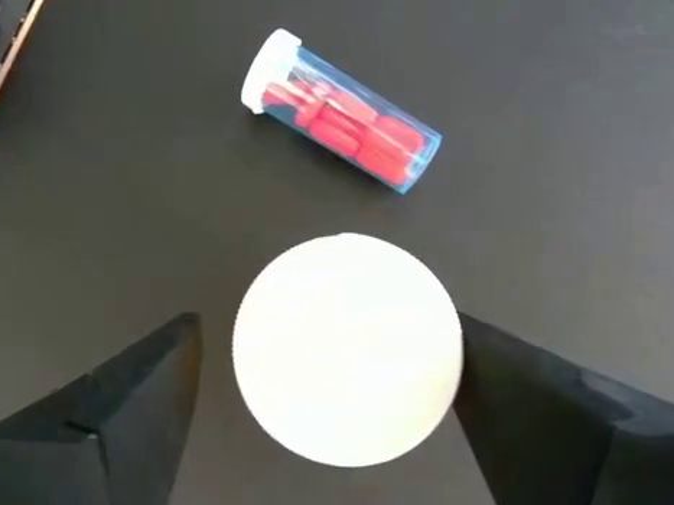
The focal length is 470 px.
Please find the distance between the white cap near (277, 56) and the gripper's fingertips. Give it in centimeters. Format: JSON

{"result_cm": 9.2}

